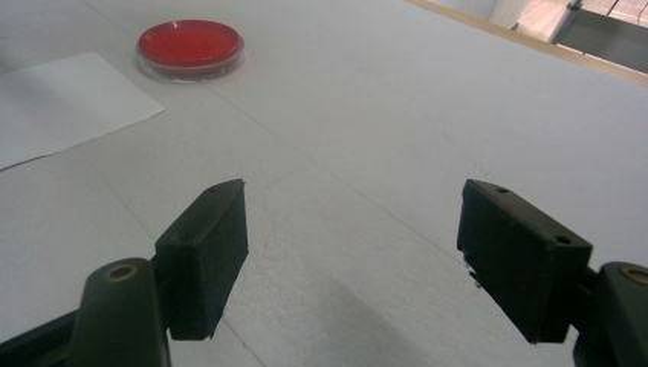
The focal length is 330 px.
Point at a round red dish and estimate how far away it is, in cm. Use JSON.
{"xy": [187, 49], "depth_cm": 25.0}
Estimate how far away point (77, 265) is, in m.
0.14
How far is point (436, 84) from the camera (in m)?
0.27
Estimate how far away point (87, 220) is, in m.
0.15
